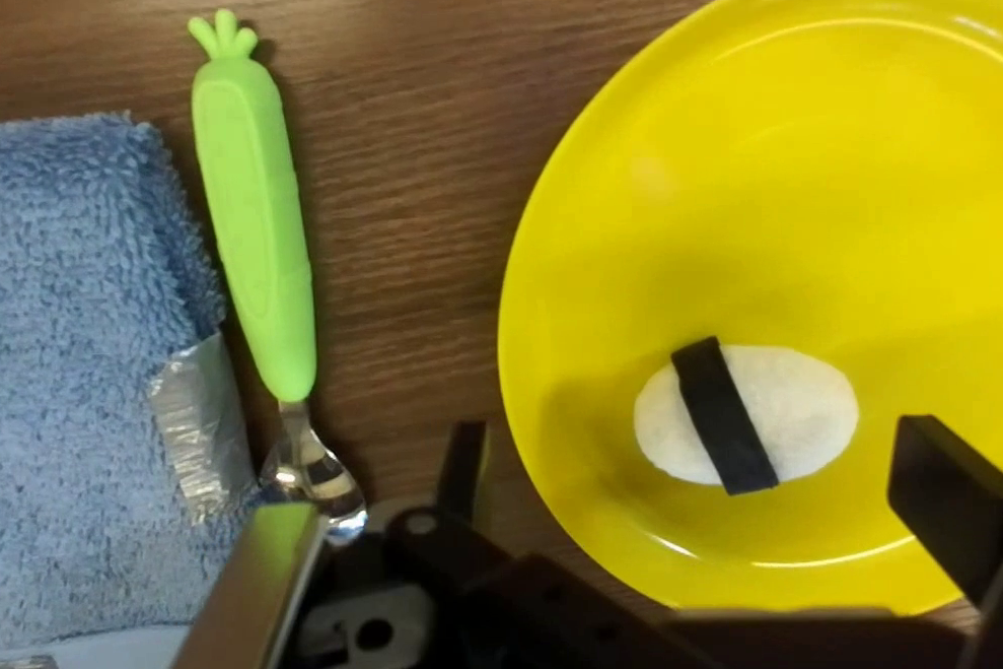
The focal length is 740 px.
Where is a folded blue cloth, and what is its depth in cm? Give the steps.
Pixel: (29, 381)
Edge pixels: (89, 115), (89, 645)
Apparent span = 645 - 115 = 530 px
Real span ≈ 15.0 cm
Distance from the camera = focal length * real span / apparent span = 740 * 15.0 / 530 = 20.9 cm
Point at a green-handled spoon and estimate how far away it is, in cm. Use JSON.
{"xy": [258, 229], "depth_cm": 18.9}
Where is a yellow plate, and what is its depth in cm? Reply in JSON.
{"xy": [881, 198], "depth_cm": 20.6}
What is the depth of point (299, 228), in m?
0.196
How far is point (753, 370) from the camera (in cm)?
22.0
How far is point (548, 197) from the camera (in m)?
0.194
